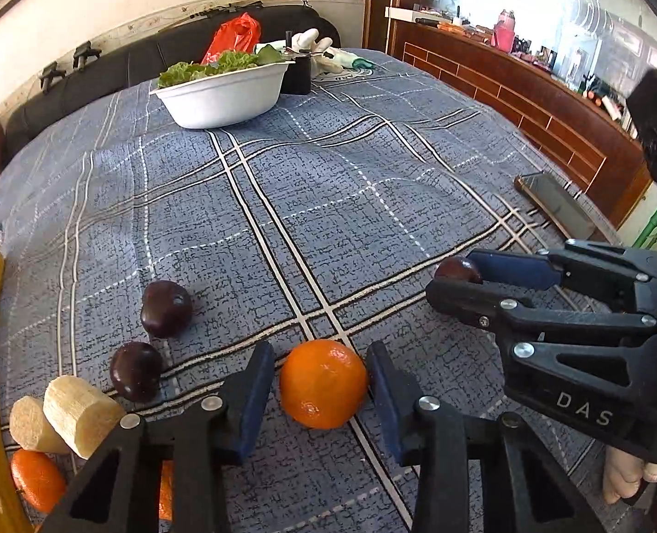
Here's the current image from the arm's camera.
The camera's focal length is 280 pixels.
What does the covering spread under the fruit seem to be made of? Woven fabric
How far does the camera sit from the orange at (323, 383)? around 9.6 cm
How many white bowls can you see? There is one white bowl.
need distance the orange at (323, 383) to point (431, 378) around 5.7 cm
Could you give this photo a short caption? Gripper reaching for fruit on plaid cloth
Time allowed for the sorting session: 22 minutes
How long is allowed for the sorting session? 22 minutes
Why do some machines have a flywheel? A flywheel stores rotational energy and helps keep the machine's speed steady.
